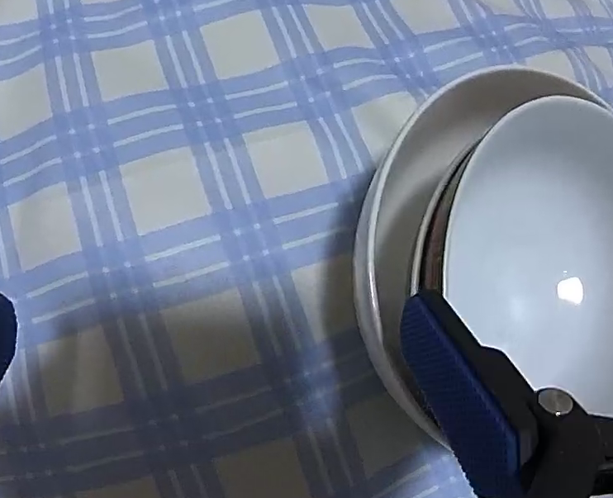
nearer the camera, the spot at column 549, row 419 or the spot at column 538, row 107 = the spot at column 549, row 419
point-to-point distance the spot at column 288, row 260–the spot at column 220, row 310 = 3.1 cm
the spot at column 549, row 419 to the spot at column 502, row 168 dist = 9.4 cm
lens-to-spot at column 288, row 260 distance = 19.0 cm
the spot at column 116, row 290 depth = 17.5 cm
